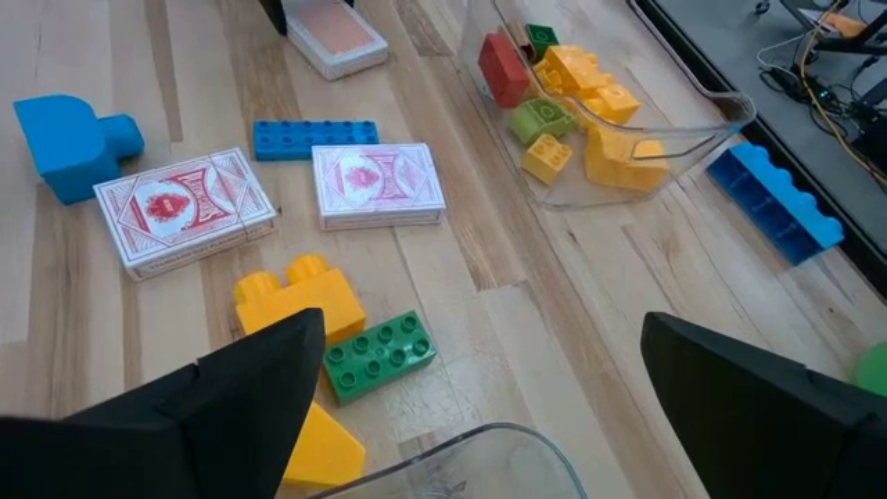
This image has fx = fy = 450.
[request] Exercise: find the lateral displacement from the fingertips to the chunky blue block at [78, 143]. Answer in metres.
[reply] 0.239 to the left
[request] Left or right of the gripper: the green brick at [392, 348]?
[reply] left
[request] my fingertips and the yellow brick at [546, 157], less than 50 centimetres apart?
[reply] Yes
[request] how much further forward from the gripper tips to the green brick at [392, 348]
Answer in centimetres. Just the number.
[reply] 14.0
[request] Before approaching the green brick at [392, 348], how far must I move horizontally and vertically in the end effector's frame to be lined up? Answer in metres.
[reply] 0.042 to the left, then 0.096 down
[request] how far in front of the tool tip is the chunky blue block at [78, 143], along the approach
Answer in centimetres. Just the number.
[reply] 18.9
